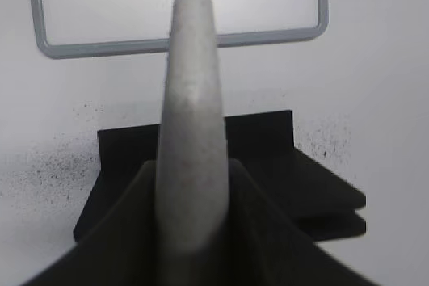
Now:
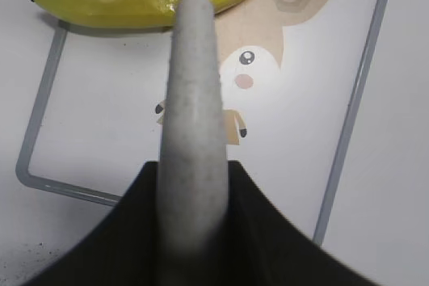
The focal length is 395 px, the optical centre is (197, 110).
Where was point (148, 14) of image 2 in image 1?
out of view
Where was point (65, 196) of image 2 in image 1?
[89, 59]
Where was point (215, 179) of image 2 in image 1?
moved
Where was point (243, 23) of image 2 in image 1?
out of view
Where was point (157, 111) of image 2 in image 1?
out of view
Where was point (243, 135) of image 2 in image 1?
out of view
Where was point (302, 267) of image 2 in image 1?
on the gripper
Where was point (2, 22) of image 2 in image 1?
out of view
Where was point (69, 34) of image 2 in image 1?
out of view
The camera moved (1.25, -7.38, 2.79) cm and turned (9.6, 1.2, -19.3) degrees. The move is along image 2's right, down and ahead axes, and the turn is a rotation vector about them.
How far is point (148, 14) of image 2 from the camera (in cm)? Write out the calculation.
In image 1: out of view, so can't triangulate
Depth ≈ 24.4 cm
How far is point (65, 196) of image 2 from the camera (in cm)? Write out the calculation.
In image 1: (89, 59)
Lens distortion: small
Without the rotation = (89, 59) rotated by (-9.6, -1.2, 19.3) degrees = (94, 90)
Shift in y = 90 - 196 = -106 px
Pixels from centre = 90 - 110 = -20 px
Depth = (focal length · move down - pixels from centre · move ahead) / shift = (395 · (-7.38) - (-20) · 2.79) / (-106) = (-2915.1 - (-55.8)) / (-106) = -2859.3 / (-106) = 27.0 cm
